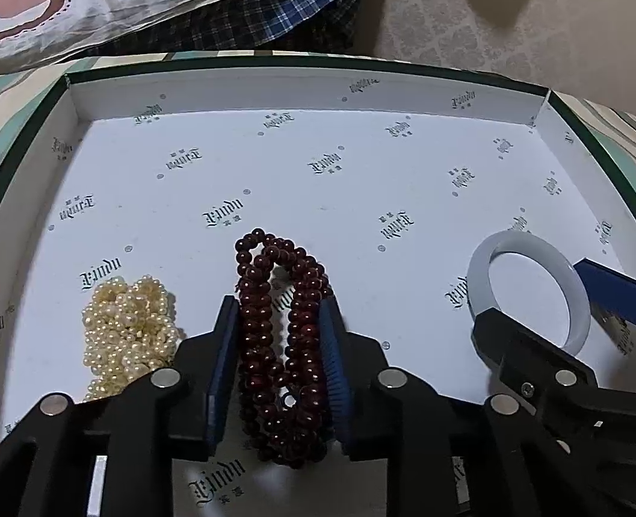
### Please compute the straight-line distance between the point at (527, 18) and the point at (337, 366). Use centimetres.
Looks like 83.3 centimetres.

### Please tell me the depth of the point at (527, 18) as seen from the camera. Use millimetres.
About 566 millimetres.

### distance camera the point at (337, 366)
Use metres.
0.092 metres or so.

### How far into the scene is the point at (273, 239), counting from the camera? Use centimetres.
The camera is 14.0 centimetres from the point at (273, 239).

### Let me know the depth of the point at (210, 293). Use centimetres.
Close to 13.7 centimetres.

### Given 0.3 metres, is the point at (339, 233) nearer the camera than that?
yes

